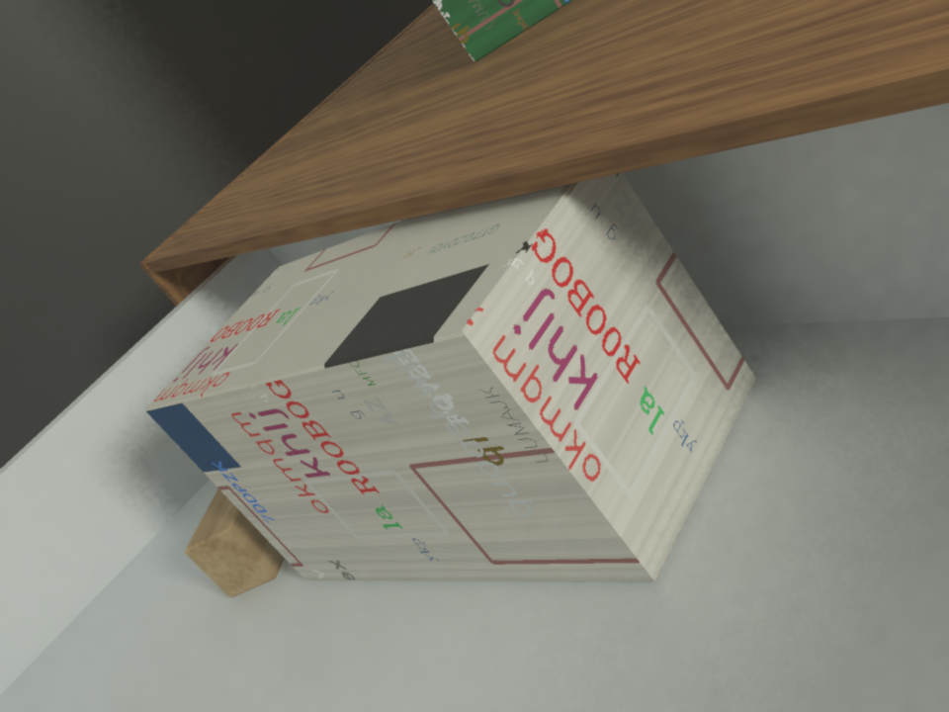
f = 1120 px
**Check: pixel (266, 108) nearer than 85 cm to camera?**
yes

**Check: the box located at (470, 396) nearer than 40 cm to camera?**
yes

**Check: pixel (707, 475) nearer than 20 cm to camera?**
no

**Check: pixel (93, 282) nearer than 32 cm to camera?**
no

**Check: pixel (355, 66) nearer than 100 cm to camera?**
yes

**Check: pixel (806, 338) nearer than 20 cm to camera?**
no

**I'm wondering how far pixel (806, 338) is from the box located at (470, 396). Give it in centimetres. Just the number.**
9.7

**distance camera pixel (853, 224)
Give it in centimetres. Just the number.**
24.2

